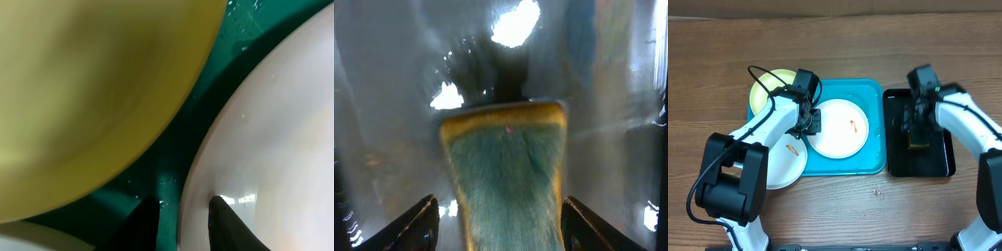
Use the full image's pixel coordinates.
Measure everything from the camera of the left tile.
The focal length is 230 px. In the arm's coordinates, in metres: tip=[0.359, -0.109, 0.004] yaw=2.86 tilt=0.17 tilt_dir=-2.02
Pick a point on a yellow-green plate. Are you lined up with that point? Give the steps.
Yellow-green plate: pixel (65, 91)
Where the gripper would land: (181, 206)
Offset right in the image ≈ -0.045 m
Offset up in the image ≈ 0.047 m
Image right, in the arm's axes = (cos(yaw), sin(yaw)) = (cos(2.86), sin(2.86)) = (-0.961, 0.278)
Image up, in the arm's axes = (-sin(yaw), cos(yaw)) = (-0.278, -0.961)
Move = offset right × image right + offset up × image up = -0.045 × (-0.961, 0.278) + 0.047 × (-0.278, -0.961) = (0.030, -0.058) m
Target = tip + move = (0.359, -0.109) + (0.030, -0.058) = (0.389, -0.167) m
Length of the move = √(0.030² + (-0.058)²) = 0.065 m
Lined up (within 0.02 m)? 0.065 ≥ 0.02, so no
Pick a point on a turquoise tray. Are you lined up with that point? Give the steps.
Turquoise tray: pixel (190, 119)
Where the gripper would land: (181, 206)
Offset right in the image ≈ 0.003 m
Offset up in the image ≈ 0.035 m
Image right, in the arm's axes = (cos(yaw), sin(yaw)) = (cos(2.86), sin(2.86)) = (-0.961, 0.278)
Image up, in the arm's axes = (-sin(yaw), cos(yaw)) = (-0.278, -0.961)
Move = offset right × image right + offset up × image up = 0.003 × (-0.961, 0.278) + 0.035 × (-0.278, -0.961) = (-0.013, -0.033) m
Target = tip + move = (0.359, -0.109) + (-0.013, -0.033) = (0.346, -0.142) m
Length of the move = √((-0.013)² + (-0.033)²) = 0.035 m
Lined up (within 0.02 m)? 0.035 ≥ 0.02, so no
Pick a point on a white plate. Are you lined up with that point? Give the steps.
White plate: pixel (308, 139)
Where the gripper would land: (181, 206)
Offset right in the image ≈ 0.052 m
Offset up in the image ≈ 0.028 m
Image right, in the arm's axes = (cos(yaw), sin(yaw)) = (cos(2.86), sin(2.86)) = (-0.961, 0.278)
Image up, in the arm's axes = (-sin(yaw), cos(yaw)) = (-0.278, -0.961)
Move = offset right × image right + offset up × image up = 0.052 × (-0.961, 0.278) + 0.028 × (-0.278, -0.961) = (-0.058, -0.012) m
Target = tip + move = (0.359, -0.109) + (-0.058, -0.012) = (0.301, -0.121) m
Length of the move = √((-0.058)² + (-0.012)²) = 0.059 m
Lined up (within 0.02 m)? 0.059 ≥ 0.02, so no
